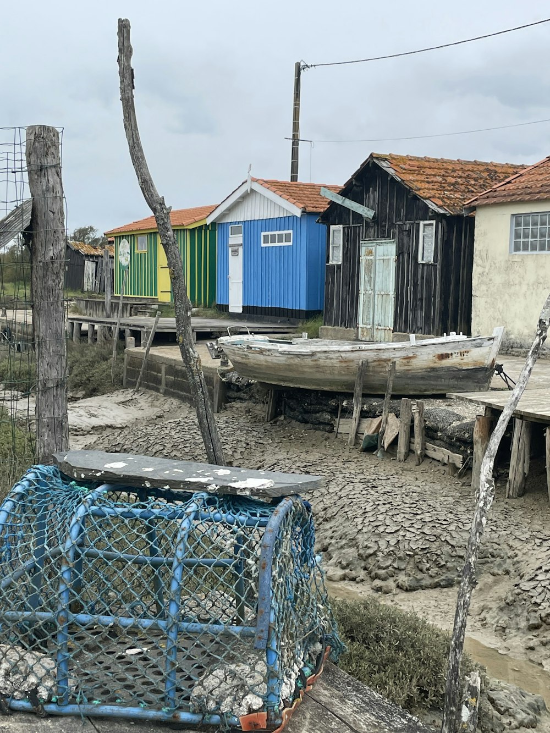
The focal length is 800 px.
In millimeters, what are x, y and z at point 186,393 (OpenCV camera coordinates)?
(-1811, 550, 16234)

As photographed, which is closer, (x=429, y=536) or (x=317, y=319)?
(x=429, y=536)

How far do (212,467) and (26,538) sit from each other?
1.45 meters

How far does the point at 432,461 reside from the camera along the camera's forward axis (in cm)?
1074

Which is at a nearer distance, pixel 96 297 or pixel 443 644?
pixel 443 644

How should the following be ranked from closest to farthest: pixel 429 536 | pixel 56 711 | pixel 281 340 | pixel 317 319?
pixel 56 711, pixel 429 536, pixel 281 340, pixel 317 319

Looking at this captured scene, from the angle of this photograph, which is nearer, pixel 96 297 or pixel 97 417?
pixel 97 417

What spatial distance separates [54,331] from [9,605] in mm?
2679

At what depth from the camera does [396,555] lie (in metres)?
8.67

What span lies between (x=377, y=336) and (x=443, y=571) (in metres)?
9.48

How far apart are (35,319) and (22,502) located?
2359mm

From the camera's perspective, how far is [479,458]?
9516 mm

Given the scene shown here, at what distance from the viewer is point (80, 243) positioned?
38031mm

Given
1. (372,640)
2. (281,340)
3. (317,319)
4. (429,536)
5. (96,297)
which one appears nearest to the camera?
(372,640)

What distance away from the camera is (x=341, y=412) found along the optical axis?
42.3ft

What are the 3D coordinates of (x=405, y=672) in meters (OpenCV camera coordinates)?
(0.85, 1.99, 5.17)

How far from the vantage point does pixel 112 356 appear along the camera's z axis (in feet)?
65.3

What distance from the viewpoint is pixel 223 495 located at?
4.21 m

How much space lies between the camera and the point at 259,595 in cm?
364

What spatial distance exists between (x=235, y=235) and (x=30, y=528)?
18345 millimetres

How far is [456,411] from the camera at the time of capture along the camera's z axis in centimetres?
1100

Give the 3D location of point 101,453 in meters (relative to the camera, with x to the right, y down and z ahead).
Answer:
(-1.03, 0.52, 4.71)

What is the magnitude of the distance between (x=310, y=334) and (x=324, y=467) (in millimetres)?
8099
